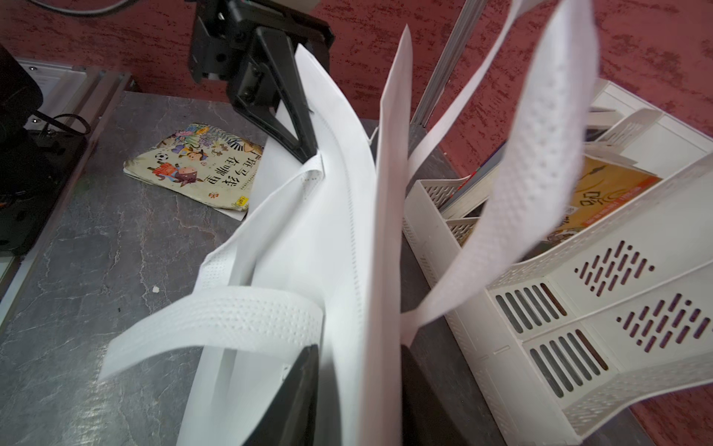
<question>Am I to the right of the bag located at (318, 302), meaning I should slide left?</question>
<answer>Yes</answer>
